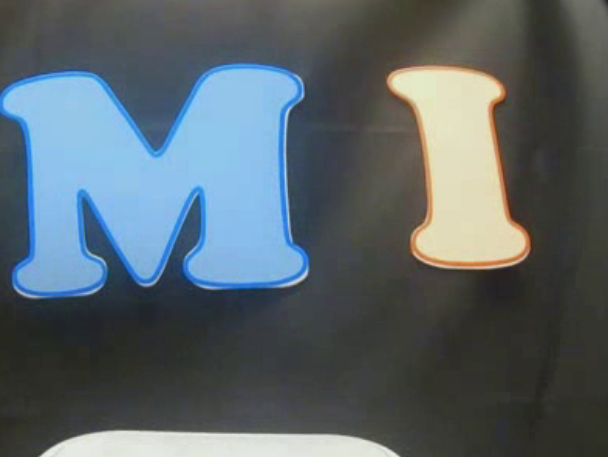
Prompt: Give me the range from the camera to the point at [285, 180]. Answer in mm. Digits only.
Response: 542

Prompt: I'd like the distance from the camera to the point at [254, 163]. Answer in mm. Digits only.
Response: 537

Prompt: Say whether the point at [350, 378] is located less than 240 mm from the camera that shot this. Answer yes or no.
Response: no

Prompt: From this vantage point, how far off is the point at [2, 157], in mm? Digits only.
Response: 484

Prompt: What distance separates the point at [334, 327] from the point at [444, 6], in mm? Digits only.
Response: 520

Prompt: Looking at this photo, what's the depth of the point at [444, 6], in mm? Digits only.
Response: 614

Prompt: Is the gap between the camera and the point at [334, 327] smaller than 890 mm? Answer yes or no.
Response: yes

